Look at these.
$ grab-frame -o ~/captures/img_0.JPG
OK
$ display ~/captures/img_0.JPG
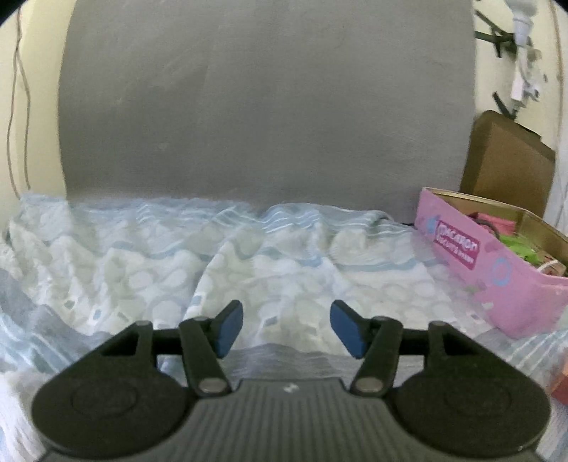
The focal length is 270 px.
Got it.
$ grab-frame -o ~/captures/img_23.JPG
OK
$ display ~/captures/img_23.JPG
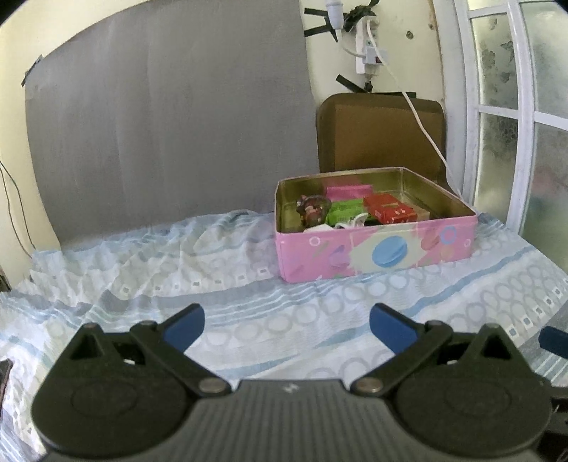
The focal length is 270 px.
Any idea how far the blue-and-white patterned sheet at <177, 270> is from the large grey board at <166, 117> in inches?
I'd say 13.9 inches.
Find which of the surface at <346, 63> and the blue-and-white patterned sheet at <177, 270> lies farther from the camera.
That's the surface at <346, 63>.
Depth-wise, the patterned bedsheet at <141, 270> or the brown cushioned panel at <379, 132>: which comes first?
The nearer one is the patterned bedsheet.
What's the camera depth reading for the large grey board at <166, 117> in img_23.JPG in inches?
Somewhere near 19.7 inches.
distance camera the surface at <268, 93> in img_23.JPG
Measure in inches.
It's roughly 20.4 inches from the lens.
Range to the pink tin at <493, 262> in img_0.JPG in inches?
It's 8.7 inches away.
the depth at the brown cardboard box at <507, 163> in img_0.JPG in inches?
Close to 15.9 inches.
